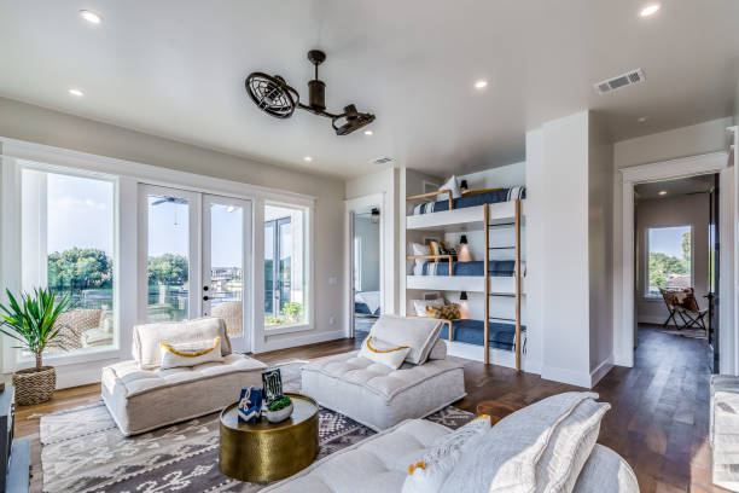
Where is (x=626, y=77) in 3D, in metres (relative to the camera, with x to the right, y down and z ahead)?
(2.16, -1.42, 3.09)

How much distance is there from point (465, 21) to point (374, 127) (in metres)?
1.89

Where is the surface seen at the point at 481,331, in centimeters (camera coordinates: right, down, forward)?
(150, 114, 491)

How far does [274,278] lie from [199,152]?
2089 mm

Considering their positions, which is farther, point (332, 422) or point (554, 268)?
point (554, 268)

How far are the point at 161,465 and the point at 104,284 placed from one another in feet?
8.67

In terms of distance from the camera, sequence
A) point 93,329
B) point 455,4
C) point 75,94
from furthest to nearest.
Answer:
point 93,329 > point 75,94 > point 455,4

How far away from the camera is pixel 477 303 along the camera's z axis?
5.72 metres

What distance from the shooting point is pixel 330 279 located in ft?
20.9

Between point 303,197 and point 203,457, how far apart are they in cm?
422

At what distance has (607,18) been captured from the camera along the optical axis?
93.6 inches

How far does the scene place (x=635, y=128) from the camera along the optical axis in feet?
13.7

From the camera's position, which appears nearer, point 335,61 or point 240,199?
point 335,61

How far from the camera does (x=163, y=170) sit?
14.6ft

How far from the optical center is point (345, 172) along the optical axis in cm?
612

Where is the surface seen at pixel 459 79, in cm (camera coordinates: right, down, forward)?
(77, -144, 316)

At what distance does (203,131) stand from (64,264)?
2.04 meters

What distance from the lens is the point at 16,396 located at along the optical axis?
3.23 metres

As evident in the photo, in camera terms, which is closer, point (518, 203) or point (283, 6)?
point (283, 6)

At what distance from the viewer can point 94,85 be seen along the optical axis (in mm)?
3227

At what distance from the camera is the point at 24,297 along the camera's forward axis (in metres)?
3.61

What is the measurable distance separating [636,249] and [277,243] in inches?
301

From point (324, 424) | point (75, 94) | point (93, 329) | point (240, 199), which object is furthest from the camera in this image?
point (240, 199)
